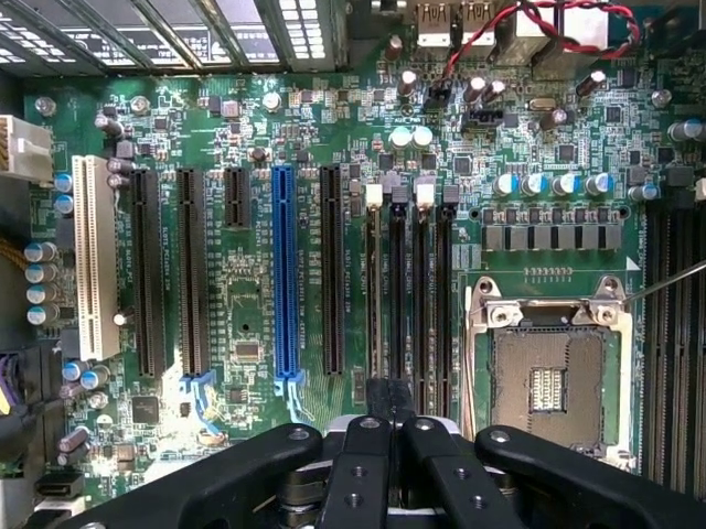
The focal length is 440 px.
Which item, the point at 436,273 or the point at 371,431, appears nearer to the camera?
the point at 371,431

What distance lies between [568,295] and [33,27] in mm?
231

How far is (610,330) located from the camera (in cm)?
19.3

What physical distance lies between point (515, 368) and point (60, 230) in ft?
0.686

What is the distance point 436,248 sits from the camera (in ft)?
0.622

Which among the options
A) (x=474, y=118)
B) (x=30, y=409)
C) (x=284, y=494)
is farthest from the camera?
(x=474, y=118)

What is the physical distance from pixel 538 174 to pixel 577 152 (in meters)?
0.025

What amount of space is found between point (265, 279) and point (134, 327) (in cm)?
6.3

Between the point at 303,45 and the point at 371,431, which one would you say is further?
the point at 303,45

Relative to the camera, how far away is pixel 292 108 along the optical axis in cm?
18.8

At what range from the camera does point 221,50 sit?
0.188 meters

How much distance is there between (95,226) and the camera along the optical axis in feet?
0.579

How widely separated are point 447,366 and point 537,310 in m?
0.047

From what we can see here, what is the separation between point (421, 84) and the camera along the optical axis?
18.8 centimetres

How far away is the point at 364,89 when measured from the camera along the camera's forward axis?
0.617ft

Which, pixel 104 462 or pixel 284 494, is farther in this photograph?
pixel 104 462

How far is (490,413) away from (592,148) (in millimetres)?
126

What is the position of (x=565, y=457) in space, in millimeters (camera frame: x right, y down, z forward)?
(46, 41, 93)

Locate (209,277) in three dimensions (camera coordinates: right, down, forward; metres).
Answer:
(-0.063, 0.003, 0.192)

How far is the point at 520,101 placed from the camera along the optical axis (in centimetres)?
18.8

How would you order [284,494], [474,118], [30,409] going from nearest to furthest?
1. [284,494]
2. [30,409]
3. [474,118]

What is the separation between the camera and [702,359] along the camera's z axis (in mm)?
192

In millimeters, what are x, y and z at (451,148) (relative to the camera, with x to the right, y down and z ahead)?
(43, -53, 189)
